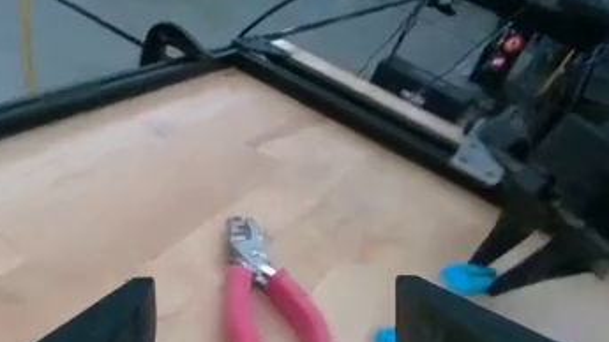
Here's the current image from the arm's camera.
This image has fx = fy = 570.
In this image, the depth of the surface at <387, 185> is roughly 0.579 metres.
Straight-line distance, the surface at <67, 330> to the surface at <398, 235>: 0.442 metres.
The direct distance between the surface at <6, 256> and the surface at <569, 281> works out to 0.472 metres.
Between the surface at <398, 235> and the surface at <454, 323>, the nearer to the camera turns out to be the surface at <454, 323>.
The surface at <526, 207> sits 0.433 metres from the camera.
